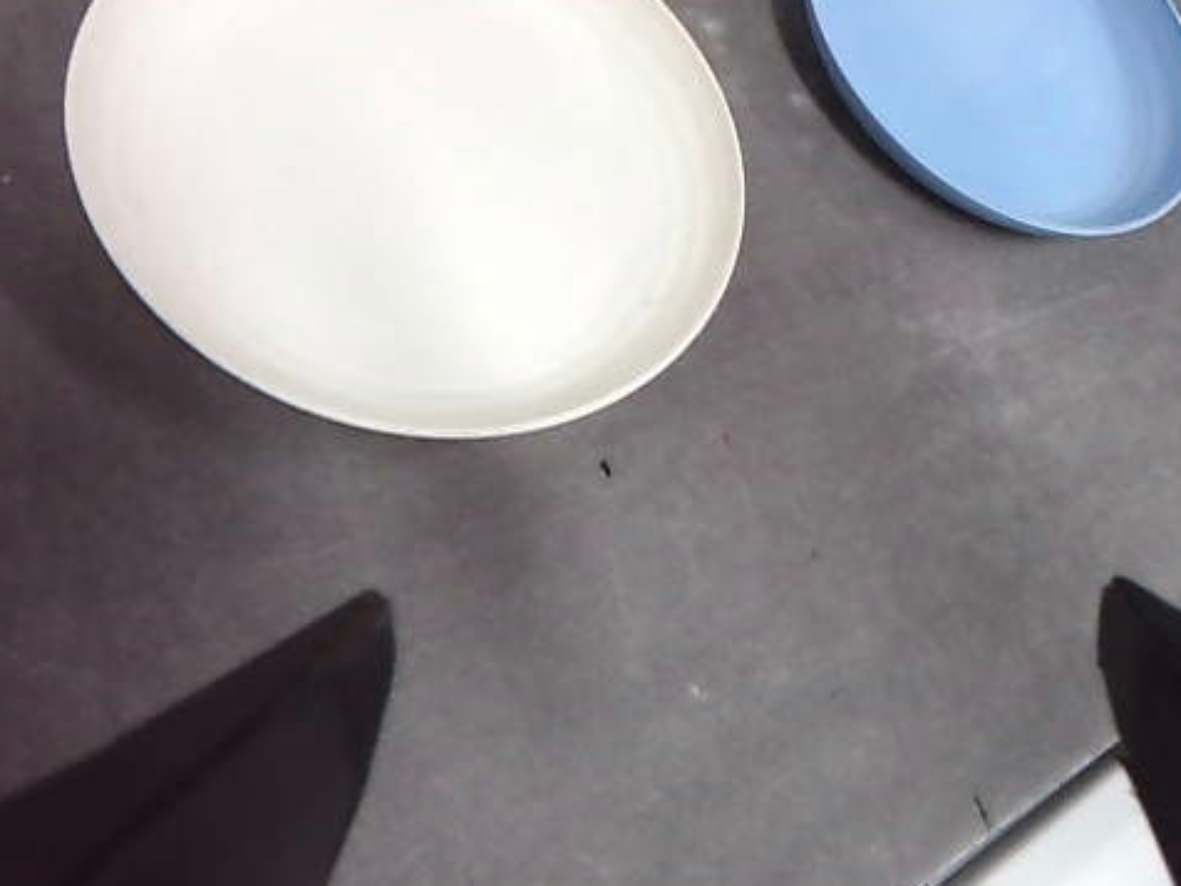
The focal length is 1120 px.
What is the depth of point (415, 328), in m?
0.342
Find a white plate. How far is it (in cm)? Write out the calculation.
Pixel: (403, 150)
Endpoints: (68, 153), (740, 153)
Size in pixels = 740 - 68 = 672 px
Physical size ≈ 20.2 cm
Depth = focal length × physical size / size in pixels = 1120 × 20.2 / 672 = 33.7 cm
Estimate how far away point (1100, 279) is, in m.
0.474
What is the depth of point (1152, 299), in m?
0.481
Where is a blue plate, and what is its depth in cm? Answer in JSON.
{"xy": [1006, 28], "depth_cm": 50.7}
